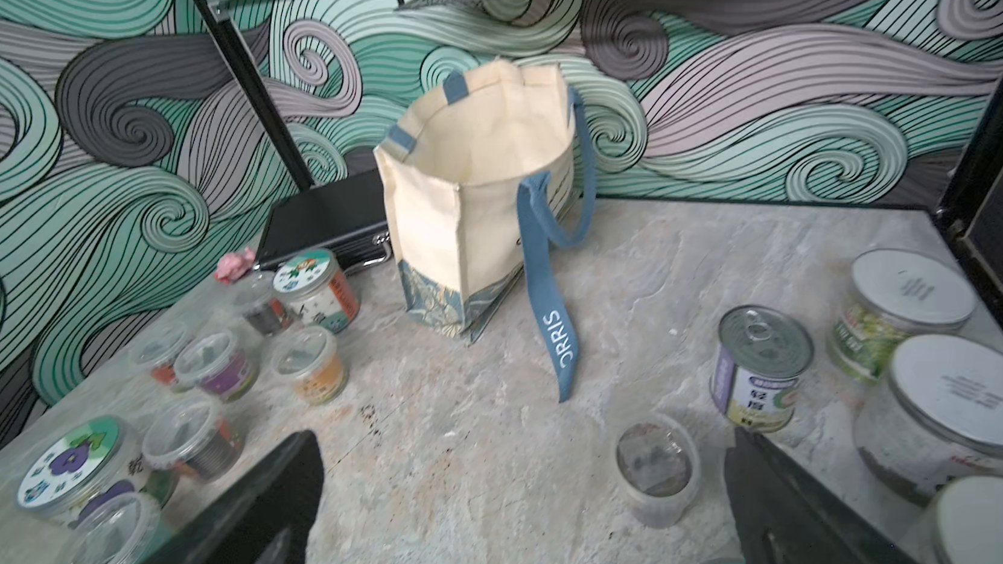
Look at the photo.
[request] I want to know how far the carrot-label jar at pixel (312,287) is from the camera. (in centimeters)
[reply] Approximately 53.7cm.
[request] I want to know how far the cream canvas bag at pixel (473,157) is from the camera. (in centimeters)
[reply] Approximately 66.2cm.
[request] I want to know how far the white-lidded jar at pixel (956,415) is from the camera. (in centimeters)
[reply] Approximately 28.2cm.
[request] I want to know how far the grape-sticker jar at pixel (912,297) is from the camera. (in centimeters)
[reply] Approximately 35.9cm.
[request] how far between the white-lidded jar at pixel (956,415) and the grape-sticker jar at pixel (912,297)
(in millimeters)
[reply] Around 109mm, point to point.
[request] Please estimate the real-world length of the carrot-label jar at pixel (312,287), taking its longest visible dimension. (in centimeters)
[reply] Best guess, 11.7cm.
